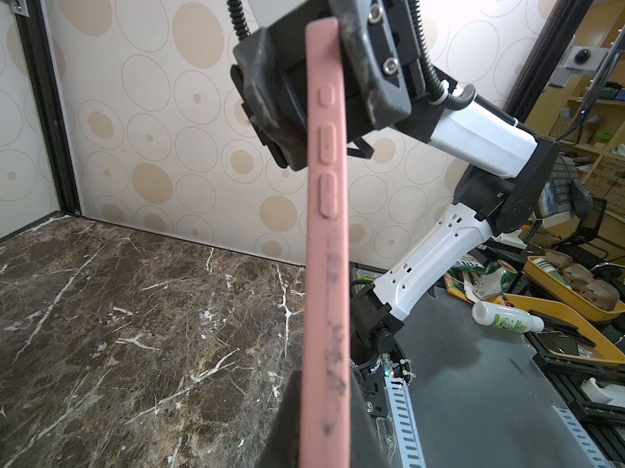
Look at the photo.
the point at [535, 266] distance from lens (centimeters) ... 120.4
deeper object, the point at [236, 357] vs the point at [481, 294] ... point at [481, 294]
the point at [536, 191] distance from viewpoint (centimeters) ... 35.2
depth of the point at [337, 202] (centimeters) ... 6.7
